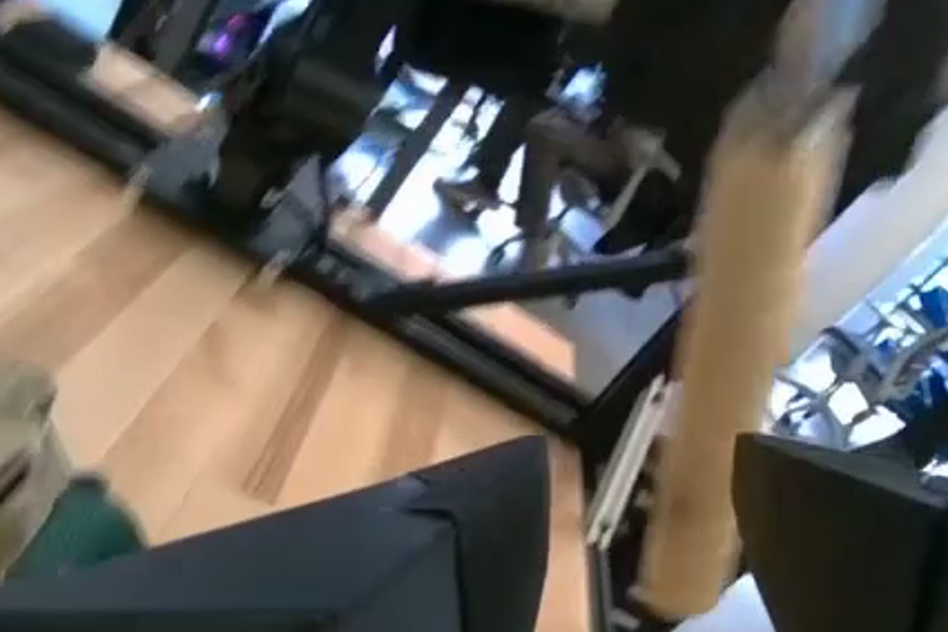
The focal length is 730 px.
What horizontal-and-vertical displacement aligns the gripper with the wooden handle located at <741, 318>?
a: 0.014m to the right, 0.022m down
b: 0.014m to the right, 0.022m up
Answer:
b
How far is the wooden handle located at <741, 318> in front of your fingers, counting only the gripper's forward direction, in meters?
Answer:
0.007m
